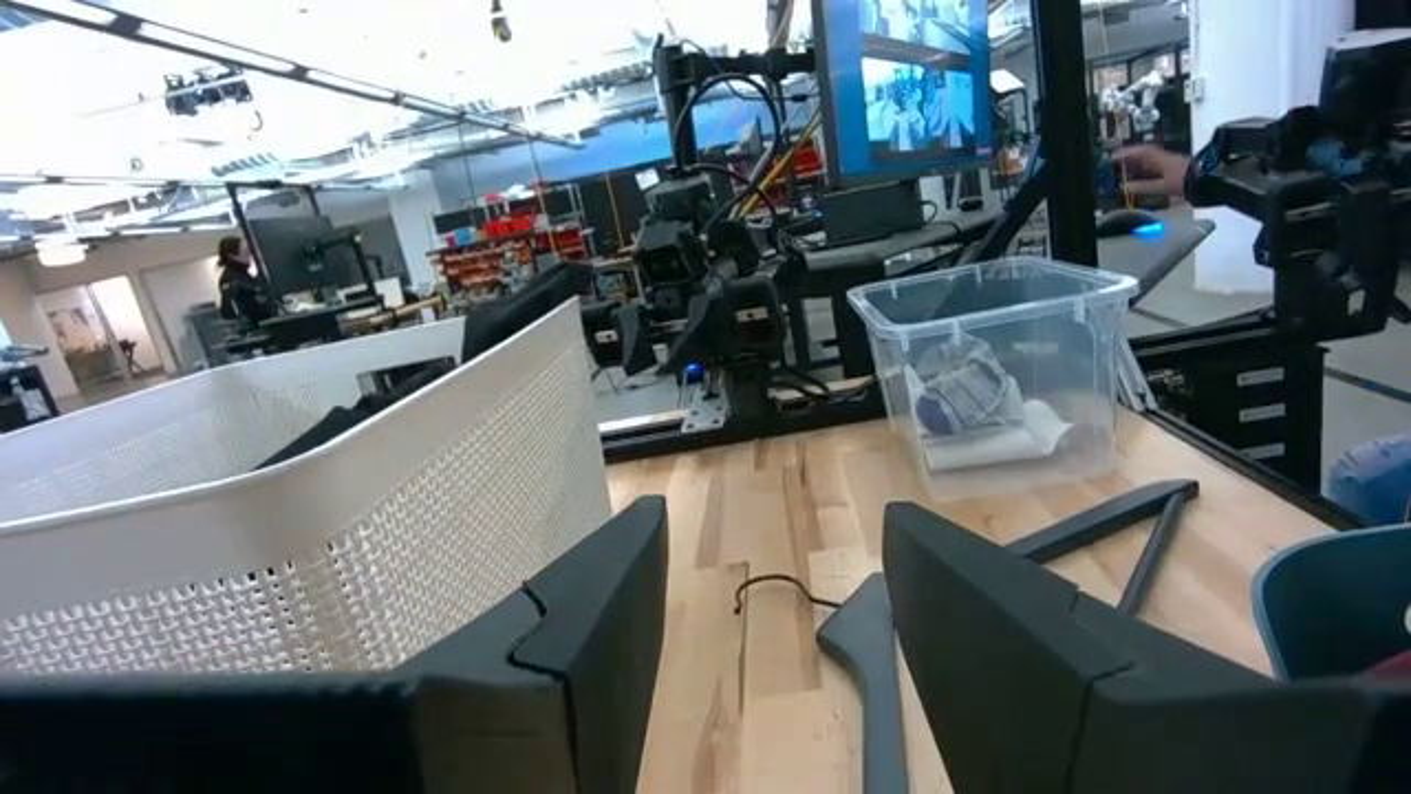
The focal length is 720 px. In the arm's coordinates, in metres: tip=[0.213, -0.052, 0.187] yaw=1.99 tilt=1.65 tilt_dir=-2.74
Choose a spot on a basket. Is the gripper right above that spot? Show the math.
Basket: at (192, 563)
Spot straight below the gripper: below the image
Offset right in the image ~ -0.145 m
Offset up in the image ~ 0.059 m
Image right, in the arm's axes = (cos(yaw), sin(yaw)) = (cos(1.99), sin(1.99)) = (-0.407, 0.913)
Image up, in the arm's axes = (-sin(yaw), cos(yaw)) = (-0.913, -0.407)
Move = offset right * image right + offset up * image up = -0.145 * (-0.407, 0.913) + 0.059 * (-0.913, -0.407) = (0.005, -0.156) m
New position = tip + move = (0.213, -0.052) + (0.005, -0.156) = (0.218, -0.208) m
Length of the move = sqrt(0.005**2 + (-0.156)**2) = 0.156 m
Lined up (within 0.02 m)? 0.156 >= 0.02, so no
